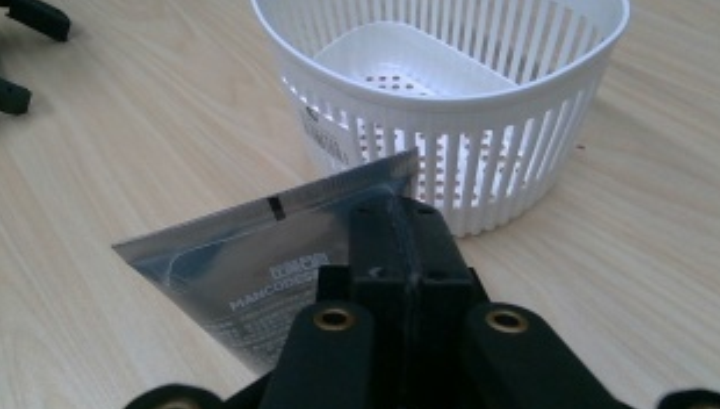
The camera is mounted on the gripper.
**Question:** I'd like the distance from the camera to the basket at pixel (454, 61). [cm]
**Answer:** 29.1 cm

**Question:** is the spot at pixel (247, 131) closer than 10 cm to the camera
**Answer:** no

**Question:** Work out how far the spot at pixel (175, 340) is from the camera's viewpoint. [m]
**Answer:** 0.235 m

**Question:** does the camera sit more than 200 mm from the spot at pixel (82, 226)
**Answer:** yes

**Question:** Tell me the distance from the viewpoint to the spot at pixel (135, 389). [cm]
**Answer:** 22.3 cm

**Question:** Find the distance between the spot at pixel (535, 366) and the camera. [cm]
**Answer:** 6.3 cm

